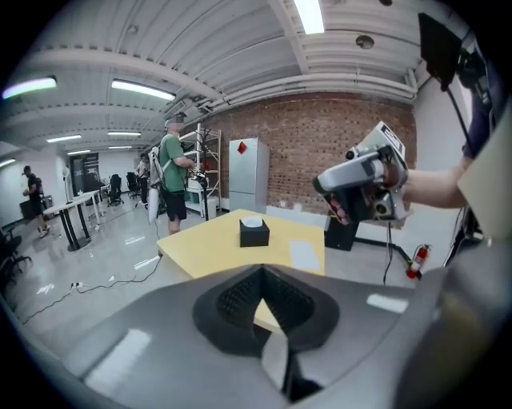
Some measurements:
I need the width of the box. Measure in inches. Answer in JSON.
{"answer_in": 4.2}
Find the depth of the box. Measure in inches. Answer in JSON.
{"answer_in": 17.3}
